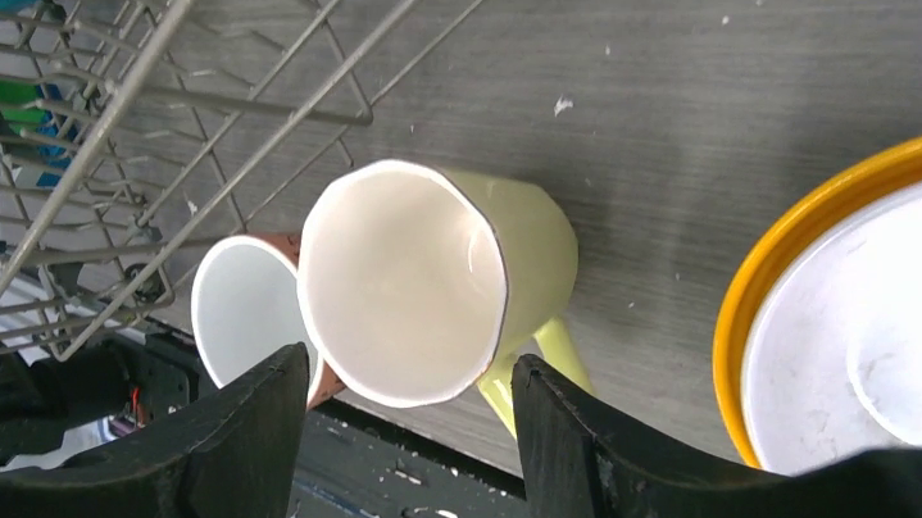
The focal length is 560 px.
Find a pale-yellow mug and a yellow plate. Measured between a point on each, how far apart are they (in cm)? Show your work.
Pale-yellow mug: pixel (440, 257), depth ≈ 24.6 cm
Yellow plate: pixel (916, 160), depth ≈ 13.1 cm
Difference in the image plane ≈ 11.0 cm
Depth difference = 24.6 - 13.1 = 11.5 cm
Straight-line distance = √(difference in the image plane² + depth difference²) = √(11.0² + 11.5²) = 15.9 cm
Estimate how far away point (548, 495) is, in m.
0.110
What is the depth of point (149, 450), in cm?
8.1
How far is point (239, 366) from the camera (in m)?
0.265
